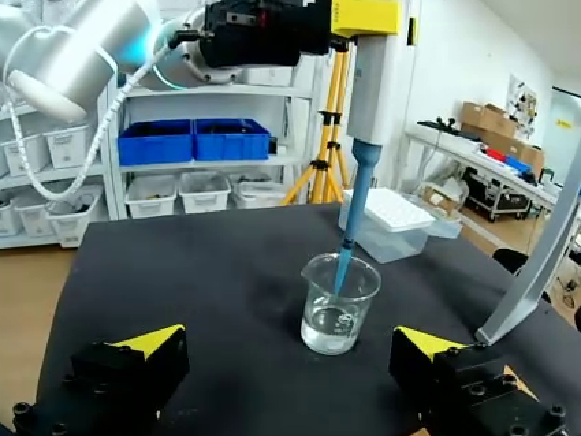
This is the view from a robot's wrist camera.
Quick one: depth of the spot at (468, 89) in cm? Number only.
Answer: 266
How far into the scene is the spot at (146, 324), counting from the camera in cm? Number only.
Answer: 26
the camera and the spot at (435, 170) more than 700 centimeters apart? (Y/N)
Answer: N
